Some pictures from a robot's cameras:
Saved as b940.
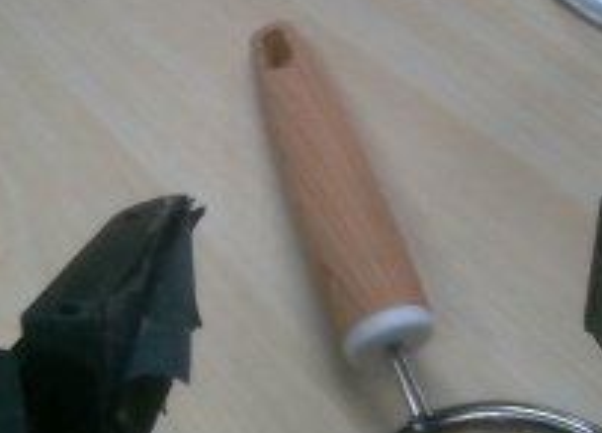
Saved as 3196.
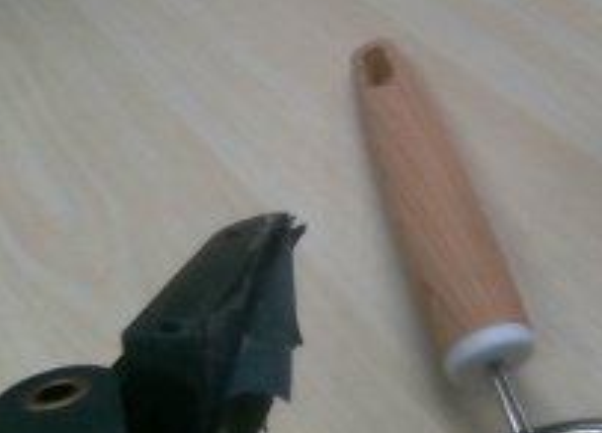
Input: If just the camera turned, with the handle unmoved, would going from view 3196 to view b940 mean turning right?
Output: Yes.
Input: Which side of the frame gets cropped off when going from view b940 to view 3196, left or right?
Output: Right.
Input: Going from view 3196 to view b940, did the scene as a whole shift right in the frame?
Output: No.
